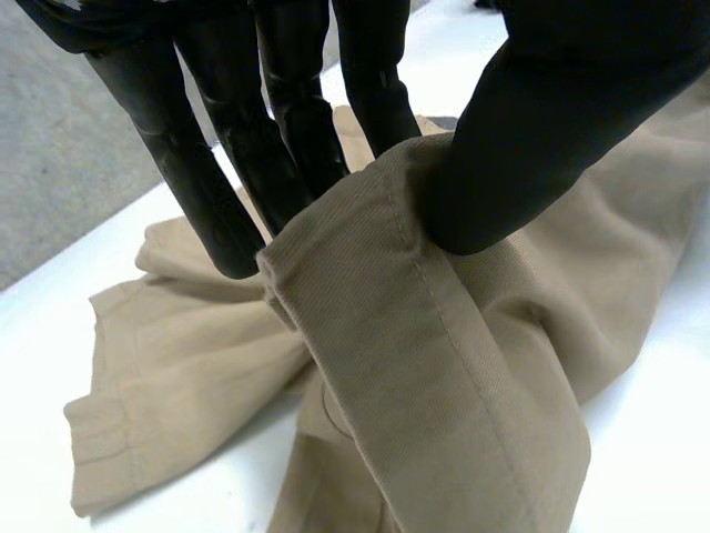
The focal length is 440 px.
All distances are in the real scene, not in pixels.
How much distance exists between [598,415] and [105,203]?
2.287 ft

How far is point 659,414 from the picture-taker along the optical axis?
188mm

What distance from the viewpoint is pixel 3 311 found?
0.548 metres

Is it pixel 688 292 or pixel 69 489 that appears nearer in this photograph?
pixel 688 292

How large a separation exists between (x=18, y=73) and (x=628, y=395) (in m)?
0.732

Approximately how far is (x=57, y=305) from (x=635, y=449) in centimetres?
55.3

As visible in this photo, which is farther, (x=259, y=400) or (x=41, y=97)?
(x=41, y=97)

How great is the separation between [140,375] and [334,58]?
71.2 centimetres

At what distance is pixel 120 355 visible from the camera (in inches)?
13.79

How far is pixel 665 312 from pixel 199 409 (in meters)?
0.270

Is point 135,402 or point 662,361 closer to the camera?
point 662,361

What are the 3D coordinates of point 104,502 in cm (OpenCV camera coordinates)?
(-14.8, 13.7, 25.5)

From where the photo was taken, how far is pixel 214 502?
23.1 cm

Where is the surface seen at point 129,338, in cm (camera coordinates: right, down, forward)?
(-19.0, 5.7, 36.2)

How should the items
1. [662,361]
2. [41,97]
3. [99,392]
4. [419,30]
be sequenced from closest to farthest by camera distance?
1. [662,361]
2. [99,392]
3. [41,97]
4. [419,30]

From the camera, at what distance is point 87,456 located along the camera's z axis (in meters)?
0.284

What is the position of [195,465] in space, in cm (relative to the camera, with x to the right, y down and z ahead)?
(-9.3, 11.4, 25.2)

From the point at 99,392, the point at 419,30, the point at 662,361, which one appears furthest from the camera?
the point at 419,30

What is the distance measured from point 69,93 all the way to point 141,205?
17.3cm

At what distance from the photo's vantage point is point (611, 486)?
0.570ft

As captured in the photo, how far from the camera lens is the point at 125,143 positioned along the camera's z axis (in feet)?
2.148

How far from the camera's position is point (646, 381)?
0.653ft

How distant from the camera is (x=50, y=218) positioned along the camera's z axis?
62.1 centimetres
